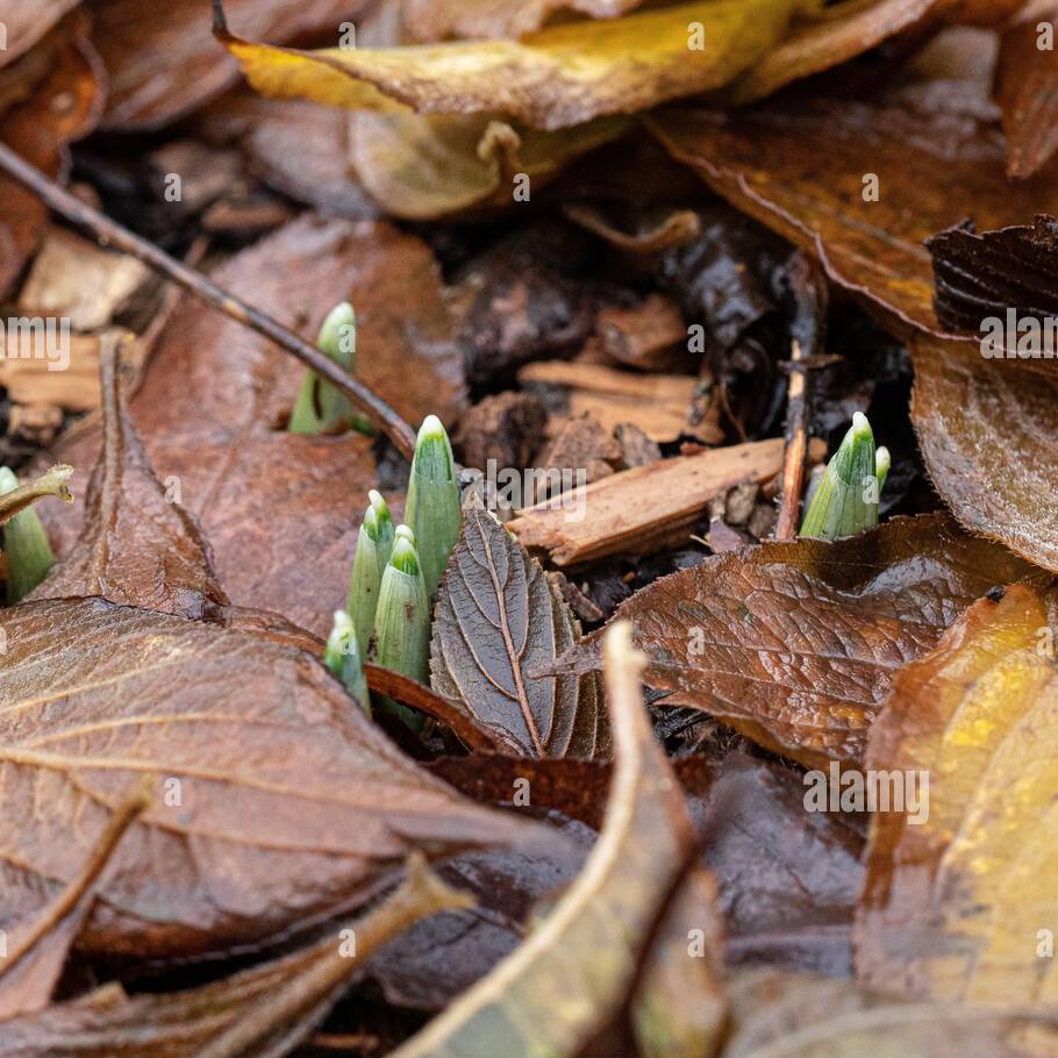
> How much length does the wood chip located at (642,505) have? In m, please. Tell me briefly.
About 0.039 meters, I think.
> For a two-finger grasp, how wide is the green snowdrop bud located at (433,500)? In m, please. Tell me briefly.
It's about 0.007 meters across.
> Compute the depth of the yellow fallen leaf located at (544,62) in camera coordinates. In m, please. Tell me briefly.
Estimated at 0.316 meters.
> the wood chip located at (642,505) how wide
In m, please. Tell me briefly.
About 0.012 meters.
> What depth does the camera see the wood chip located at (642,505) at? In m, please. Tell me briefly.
Estimated at 0.298 meters.
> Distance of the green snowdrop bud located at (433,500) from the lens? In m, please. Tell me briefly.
0.270 meters, roughly.
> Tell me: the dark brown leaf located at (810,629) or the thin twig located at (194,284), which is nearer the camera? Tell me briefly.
That would be the dark brown leaf.
